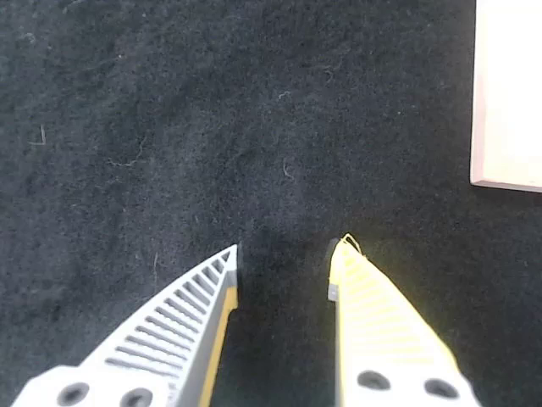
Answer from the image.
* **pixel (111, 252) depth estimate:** 130 mm.
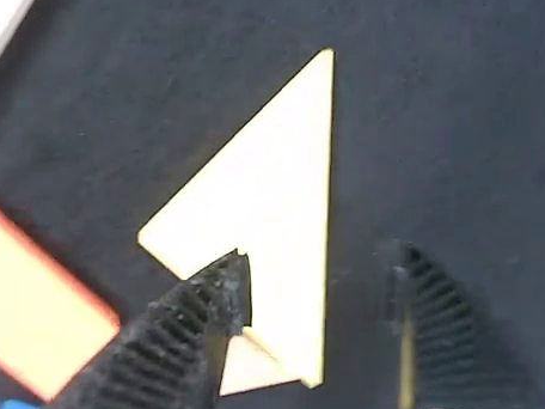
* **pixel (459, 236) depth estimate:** 172 mm.
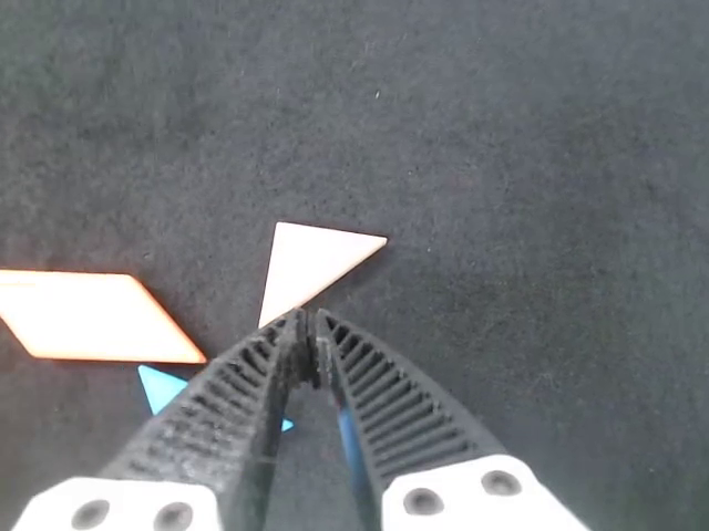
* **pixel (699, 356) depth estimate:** 158 mm.
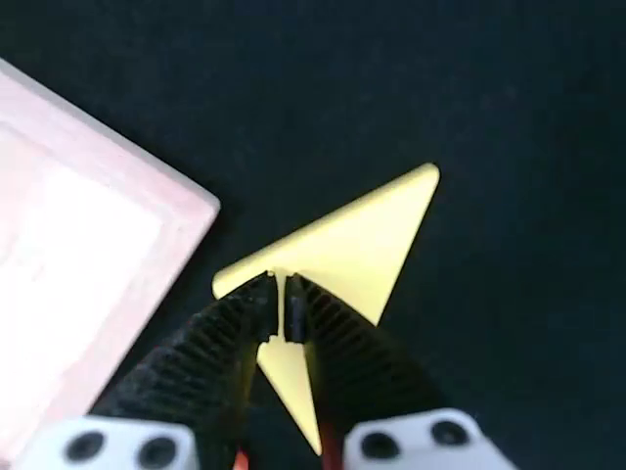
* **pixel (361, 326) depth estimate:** 107 mm.
